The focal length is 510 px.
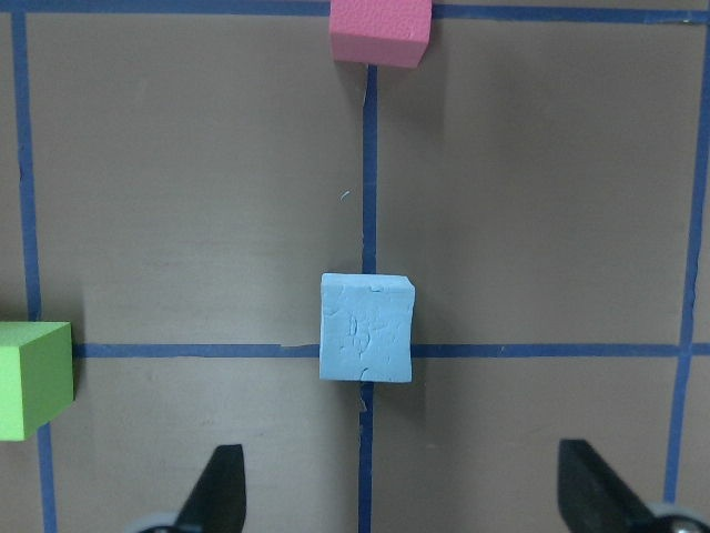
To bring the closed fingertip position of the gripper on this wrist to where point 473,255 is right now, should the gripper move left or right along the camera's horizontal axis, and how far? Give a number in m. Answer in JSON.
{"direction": "right", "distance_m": 0.071}

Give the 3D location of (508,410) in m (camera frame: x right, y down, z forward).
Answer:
(0.114, 0.107, 0.388)

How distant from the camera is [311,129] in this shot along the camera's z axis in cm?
35.9

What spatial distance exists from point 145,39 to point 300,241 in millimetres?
171

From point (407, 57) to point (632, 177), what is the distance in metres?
0.18

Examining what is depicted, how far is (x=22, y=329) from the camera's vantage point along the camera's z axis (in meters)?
0.35

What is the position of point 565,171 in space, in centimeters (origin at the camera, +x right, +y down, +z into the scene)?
(14.8, -6.9, 36.7)

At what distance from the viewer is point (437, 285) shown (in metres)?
0.38

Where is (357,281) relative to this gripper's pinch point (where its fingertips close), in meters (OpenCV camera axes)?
(-0.013, -0.049, 0.167)

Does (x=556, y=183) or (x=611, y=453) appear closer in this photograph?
(x=556, y=183)

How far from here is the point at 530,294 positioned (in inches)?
14.87

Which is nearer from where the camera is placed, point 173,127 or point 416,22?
point 416,22

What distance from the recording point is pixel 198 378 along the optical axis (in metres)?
0.38

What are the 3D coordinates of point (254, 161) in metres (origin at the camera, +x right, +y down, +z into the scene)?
(-0.072, -0.075, 0.360)

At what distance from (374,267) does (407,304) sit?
65 millimetres

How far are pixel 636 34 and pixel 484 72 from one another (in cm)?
10.9

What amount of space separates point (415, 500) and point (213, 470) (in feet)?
1.00

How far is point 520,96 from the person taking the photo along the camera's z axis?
0.36 metres

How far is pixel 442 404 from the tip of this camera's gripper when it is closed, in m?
0.24

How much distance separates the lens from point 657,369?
38.8cm

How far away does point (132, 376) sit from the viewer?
0.38m

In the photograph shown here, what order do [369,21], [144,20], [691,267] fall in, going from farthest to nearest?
[691,267] > [144,20] > [369,21]

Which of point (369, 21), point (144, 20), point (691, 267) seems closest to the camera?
point (369, 21)

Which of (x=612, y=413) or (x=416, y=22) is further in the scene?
(x=612, y=413)

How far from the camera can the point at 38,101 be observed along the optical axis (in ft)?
1.15

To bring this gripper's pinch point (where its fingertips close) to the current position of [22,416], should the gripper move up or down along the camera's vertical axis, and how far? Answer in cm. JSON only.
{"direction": "down", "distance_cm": 3.4}

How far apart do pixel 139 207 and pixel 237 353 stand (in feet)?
0.41
